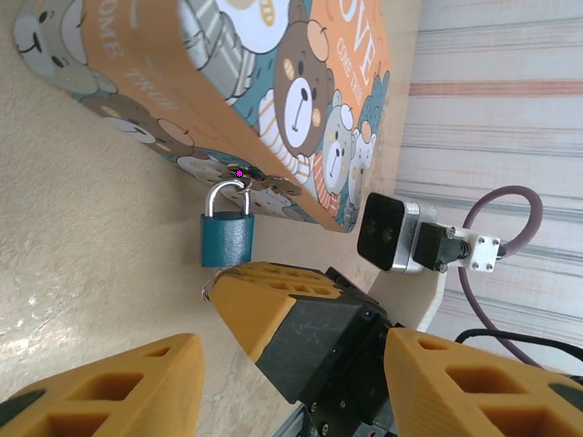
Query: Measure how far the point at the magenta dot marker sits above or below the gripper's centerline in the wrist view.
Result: Up 2.0 centimetres.
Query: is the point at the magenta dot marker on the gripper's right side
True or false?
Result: False.
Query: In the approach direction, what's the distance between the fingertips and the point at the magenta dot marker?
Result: About 8.1 centimetres.
